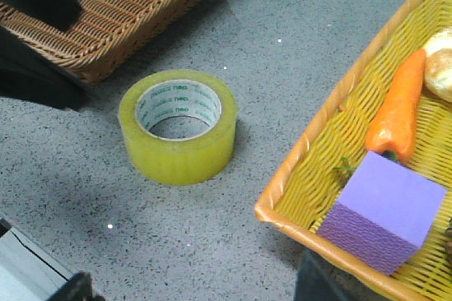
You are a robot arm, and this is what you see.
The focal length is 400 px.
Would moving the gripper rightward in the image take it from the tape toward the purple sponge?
yes
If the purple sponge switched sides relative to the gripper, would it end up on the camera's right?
no
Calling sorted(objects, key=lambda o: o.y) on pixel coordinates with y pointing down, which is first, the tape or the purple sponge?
the tape
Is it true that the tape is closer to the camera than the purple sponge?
no
